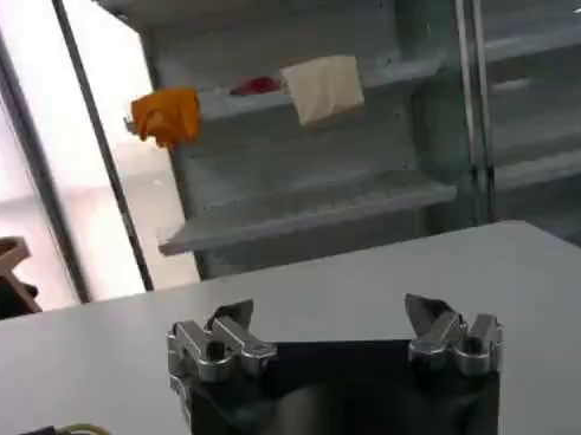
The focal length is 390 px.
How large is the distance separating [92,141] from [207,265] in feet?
2.498

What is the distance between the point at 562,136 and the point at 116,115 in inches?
70.59

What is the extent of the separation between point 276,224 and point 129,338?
0.694 m

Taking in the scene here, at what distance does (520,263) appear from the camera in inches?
17.94

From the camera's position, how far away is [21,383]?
45.2 cm

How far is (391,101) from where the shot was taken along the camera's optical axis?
1.428 meters

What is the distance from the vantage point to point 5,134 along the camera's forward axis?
1812mm

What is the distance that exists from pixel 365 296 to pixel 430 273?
0.300 ft

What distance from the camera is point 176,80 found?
149.3cm

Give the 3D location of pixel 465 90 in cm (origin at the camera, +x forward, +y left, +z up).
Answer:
(95.3, -44.0, 31.9)

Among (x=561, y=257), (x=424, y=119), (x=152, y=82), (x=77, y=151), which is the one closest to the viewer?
(x=561, y=257)

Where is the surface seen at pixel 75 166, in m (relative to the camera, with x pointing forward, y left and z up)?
(1.801, 0.945, 0.226)

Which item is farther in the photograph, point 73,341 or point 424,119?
point 424,119

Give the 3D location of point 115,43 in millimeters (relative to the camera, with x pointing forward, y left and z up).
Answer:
(1641, 702, 702)

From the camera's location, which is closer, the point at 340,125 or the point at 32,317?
the point at 32,317

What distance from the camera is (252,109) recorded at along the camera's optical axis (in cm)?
112.4

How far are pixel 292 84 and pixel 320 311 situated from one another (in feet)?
2.580

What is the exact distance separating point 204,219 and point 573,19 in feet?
4.942

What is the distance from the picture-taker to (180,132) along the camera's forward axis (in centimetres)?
111.3

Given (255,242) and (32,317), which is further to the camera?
(255,242)

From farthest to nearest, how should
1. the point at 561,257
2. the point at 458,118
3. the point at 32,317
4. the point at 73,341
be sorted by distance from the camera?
the point at 458,118, the point at 32,317, the point at 73,341, the point at 561,257

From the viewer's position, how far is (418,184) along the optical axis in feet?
4.065

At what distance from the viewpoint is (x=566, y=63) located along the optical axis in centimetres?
134.7
